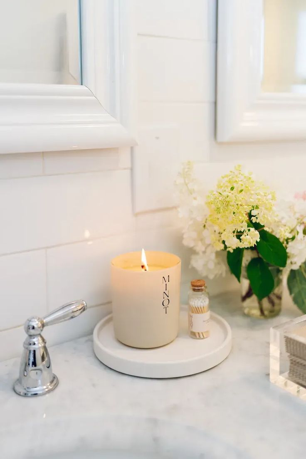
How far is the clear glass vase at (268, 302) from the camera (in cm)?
80.6
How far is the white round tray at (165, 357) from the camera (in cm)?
62.7
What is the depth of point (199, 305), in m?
0.678
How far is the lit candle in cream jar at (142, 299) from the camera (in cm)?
63.5
